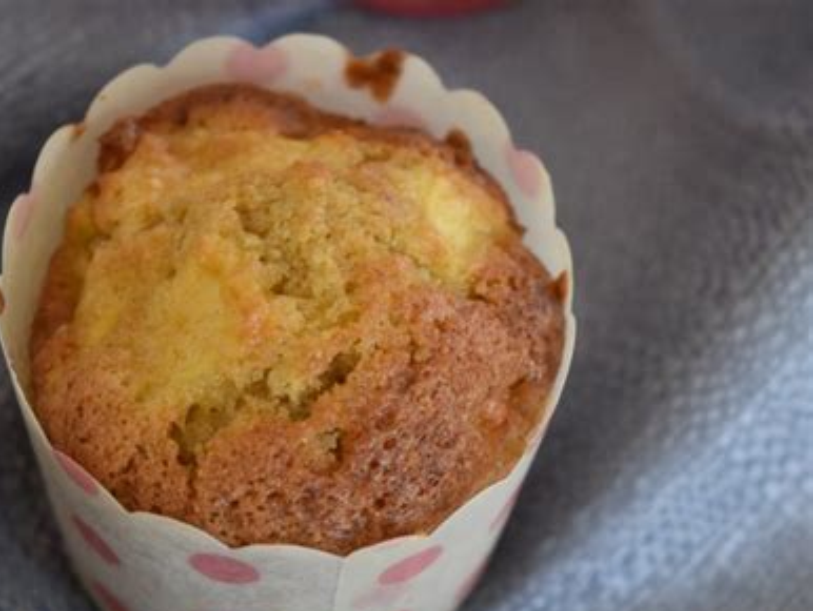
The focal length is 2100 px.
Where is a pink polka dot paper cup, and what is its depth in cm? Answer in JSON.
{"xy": [264, 580], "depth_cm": 23.5}
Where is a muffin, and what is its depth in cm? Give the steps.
Position in the image: (291, 325)
Opposite edges: (43, 287), (557, 367)
Size in pixels = √((557 - 43)² + (367 - 287)²) = 520 px
Real size ≈ 5.9 cm
Depth = focal length × real size / size in pixels = 2100 × 5.9 / 520 = 23.8 cm
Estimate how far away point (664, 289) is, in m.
0.30
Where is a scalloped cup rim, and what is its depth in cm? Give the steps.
Position in the image: (329, 47)
Opposite edges: (5, 228), (573, 325)
Size in pixels = √((573 - 5)² + (325 - 228)²) = 576 px
Real size ≈ 7.2 cm
Depth = focal length × real size / size in pixels = 2100 × 7.2 / 576 = 26.2 cm
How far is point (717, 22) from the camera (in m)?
0.32
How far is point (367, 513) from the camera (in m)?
0.23
